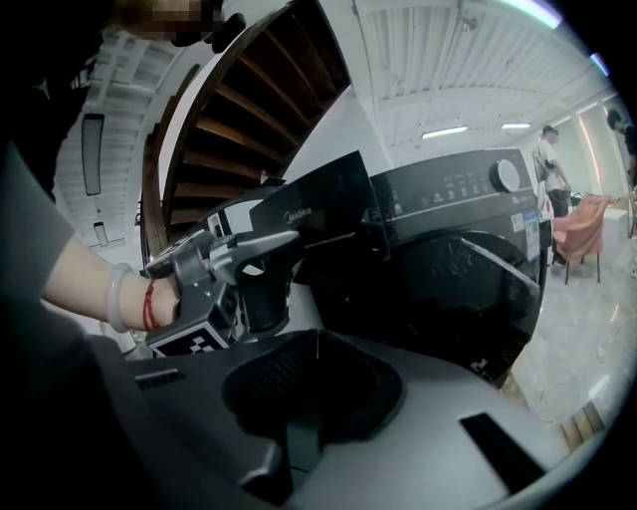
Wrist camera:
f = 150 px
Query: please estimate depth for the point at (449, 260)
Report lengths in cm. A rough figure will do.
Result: 20 centimetres
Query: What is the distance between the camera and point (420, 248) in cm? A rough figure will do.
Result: 23 centimetres
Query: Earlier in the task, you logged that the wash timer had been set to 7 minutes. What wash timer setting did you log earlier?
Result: The wash timer was set to 7 minutes.
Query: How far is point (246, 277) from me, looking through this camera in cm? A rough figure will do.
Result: 16 centimetres
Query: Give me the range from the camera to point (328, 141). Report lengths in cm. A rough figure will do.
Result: 154 centimetres
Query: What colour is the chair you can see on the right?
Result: Pink
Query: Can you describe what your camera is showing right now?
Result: A fisheye view of a bright indoor space shows a hand holding a gripper device near dark appliances, with a wooden staircase behind and people in the background.
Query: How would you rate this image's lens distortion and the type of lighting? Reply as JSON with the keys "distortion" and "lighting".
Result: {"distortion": "strong fisheye", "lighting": "bright ceiling lights with dark edges"}
